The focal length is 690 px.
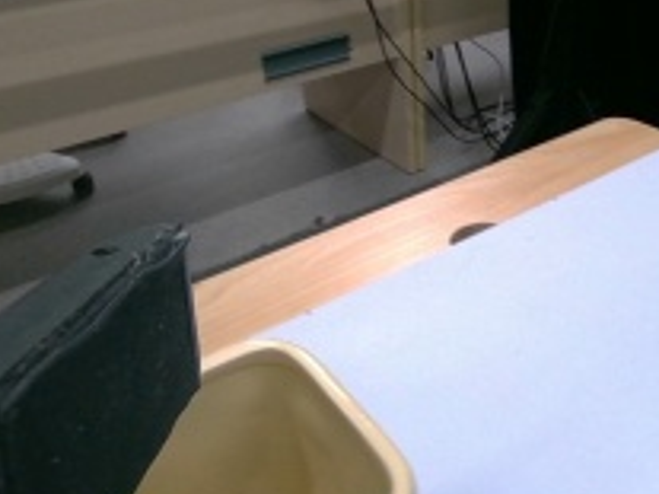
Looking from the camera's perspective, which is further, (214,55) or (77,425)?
(214,55)

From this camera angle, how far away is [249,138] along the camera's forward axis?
2101 mm

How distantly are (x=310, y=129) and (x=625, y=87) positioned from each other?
39.26 inches

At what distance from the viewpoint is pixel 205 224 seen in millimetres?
1715

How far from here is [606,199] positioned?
1.552ft

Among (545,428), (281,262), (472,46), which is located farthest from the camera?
(472,46)

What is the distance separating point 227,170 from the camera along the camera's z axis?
6.381ft

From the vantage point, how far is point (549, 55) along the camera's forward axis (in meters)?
1.37

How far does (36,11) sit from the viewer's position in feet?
4.11

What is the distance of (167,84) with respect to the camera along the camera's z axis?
1427mm

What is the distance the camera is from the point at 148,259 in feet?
0.29

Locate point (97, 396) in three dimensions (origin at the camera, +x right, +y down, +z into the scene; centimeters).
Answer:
(-2.3, 1.5, 7.5)

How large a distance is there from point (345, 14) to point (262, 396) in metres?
1.42

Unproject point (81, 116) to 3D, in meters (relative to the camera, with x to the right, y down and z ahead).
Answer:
(-0.459, -0.248, 1.380)

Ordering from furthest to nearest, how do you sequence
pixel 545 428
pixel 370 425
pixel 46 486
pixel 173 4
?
pixel 173 4 > pixel 545 428 > pixel 370 425 > pixel 46 486

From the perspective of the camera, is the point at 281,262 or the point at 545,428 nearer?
the point at 545,428

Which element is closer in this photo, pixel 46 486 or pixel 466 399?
pixel 46 486

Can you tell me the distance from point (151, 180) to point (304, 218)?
0.49 metres

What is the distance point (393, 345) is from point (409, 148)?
1.46m

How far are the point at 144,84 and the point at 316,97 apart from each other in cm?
79.8

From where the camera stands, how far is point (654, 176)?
0.49 meters

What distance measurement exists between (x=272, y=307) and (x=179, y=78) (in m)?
1.09

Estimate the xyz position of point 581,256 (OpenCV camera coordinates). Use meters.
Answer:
(0.159, 0.006, 0.420)
